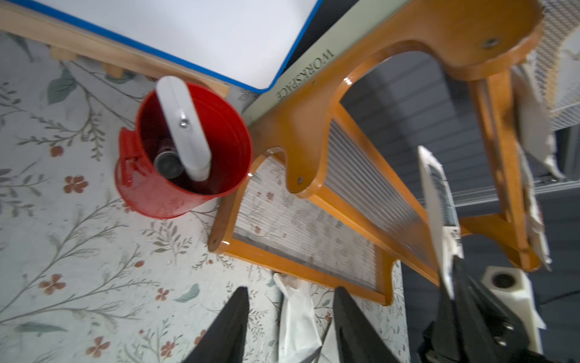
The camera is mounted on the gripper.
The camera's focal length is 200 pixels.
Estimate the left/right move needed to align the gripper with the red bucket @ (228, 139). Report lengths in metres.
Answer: left by 0.07 m
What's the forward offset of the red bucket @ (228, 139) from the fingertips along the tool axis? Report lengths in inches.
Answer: 6 in
